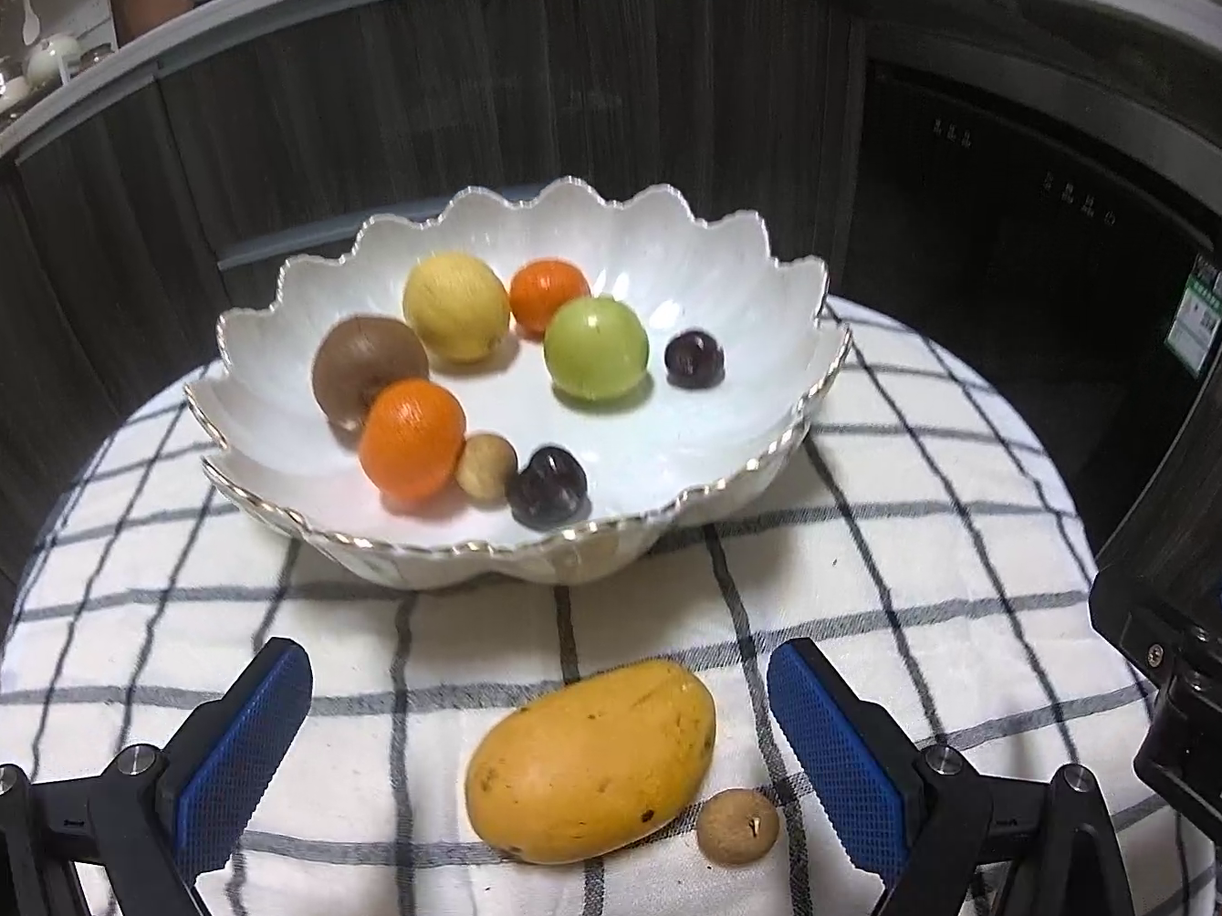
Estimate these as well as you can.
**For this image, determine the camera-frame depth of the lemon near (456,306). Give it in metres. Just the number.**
0.261

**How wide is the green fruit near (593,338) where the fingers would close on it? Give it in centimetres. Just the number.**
4.7

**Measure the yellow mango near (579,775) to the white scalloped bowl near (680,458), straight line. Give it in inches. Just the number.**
5.6

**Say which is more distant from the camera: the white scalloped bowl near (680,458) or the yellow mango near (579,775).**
white scalloped bowl

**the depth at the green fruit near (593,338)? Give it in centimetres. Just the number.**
23.7

